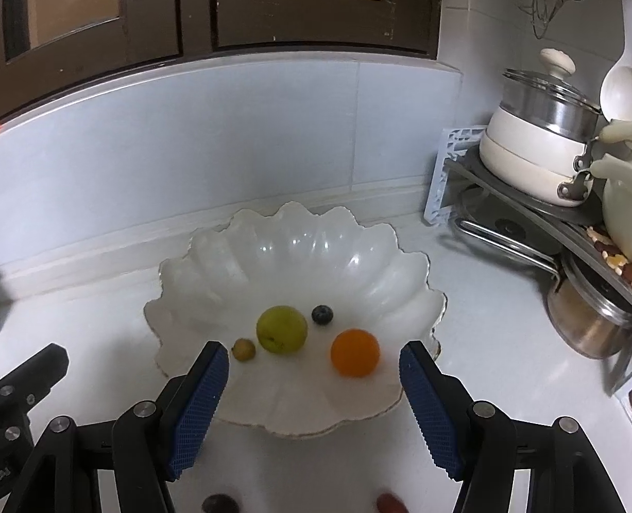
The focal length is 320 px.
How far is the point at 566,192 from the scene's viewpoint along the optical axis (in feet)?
0.922

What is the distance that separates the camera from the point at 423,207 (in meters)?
0.526

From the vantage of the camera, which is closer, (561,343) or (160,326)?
(160,326)

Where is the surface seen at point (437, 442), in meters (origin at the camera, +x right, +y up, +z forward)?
(0.034, -0.052, 0.073)

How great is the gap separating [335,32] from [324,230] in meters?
0.289

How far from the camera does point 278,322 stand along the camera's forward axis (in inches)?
11.04

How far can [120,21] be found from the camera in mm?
260

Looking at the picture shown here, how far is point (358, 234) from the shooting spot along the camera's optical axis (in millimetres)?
381

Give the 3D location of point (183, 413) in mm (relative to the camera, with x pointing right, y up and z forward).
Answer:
(-35, -41, 71)

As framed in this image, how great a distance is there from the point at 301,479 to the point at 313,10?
537 millimetres

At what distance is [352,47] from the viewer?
392 mm

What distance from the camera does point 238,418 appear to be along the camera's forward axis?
0.207m

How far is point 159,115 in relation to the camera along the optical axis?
1.009 ft

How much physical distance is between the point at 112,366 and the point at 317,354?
22.9 cm

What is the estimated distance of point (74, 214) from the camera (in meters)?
0.331

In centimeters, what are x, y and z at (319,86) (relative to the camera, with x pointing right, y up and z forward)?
(0.5, 21.2, 35.7)

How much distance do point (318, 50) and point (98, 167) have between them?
0.334 metres

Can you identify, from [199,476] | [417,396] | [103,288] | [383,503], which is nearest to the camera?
[417,396]

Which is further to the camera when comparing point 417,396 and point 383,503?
point 383,503

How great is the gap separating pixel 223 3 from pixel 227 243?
31.7 cm

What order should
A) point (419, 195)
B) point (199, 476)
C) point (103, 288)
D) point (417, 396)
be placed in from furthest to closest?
point (419, 195), point (103, 288), point (199, 476), point (417, 396)

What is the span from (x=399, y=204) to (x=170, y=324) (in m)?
0.390

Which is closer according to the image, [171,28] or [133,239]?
[171,28]
